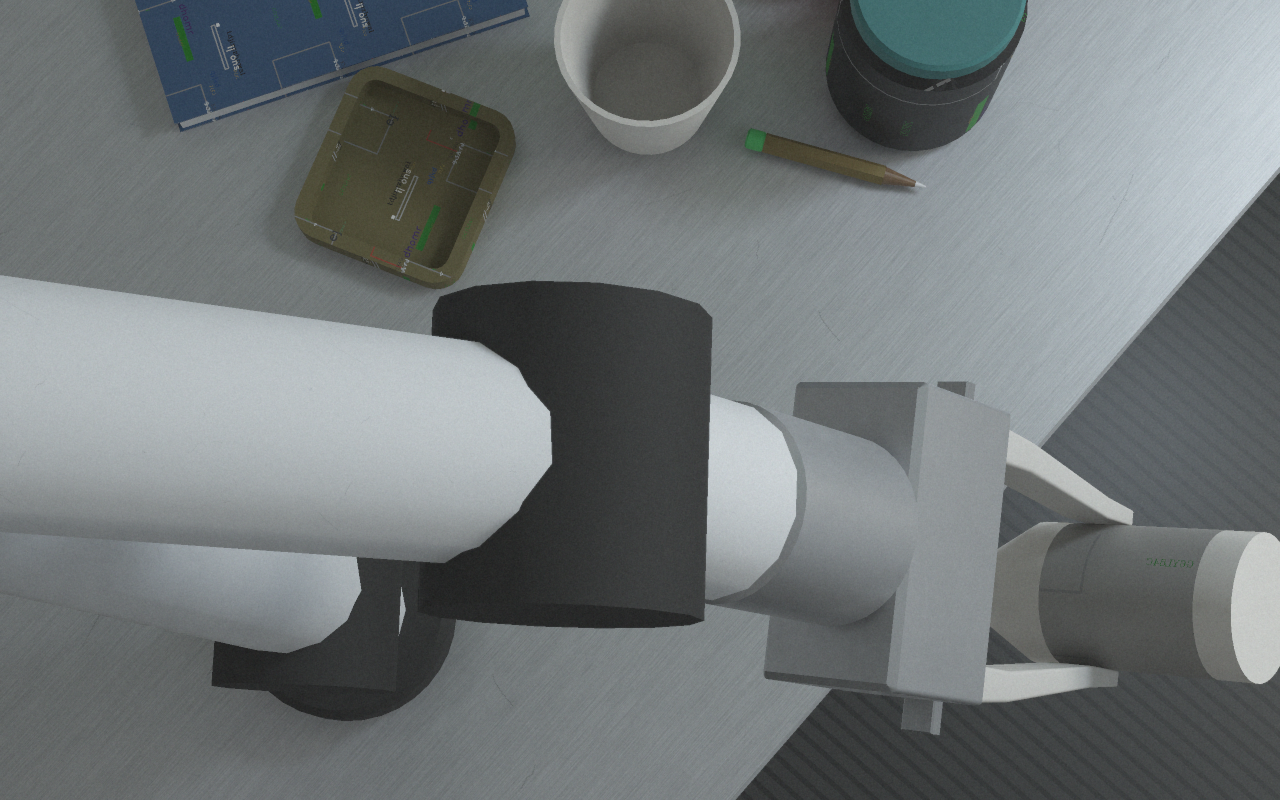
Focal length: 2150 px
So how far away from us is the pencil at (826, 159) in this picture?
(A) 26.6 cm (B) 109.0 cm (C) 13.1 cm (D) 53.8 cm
(B)
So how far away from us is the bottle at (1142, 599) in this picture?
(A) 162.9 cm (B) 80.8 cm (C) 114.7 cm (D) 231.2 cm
(B)
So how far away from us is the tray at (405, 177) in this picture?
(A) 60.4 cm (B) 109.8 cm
(B)
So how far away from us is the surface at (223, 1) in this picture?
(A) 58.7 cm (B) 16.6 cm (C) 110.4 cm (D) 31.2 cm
(C)
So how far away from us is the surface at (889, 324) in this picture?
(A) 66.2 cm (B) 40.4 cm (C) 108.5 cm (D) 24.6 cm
(C)
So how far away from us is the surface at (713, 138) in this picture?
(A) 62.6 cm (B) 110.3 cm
(B)
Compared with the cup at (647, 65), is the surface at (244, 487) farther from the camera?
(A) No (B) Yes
(A)
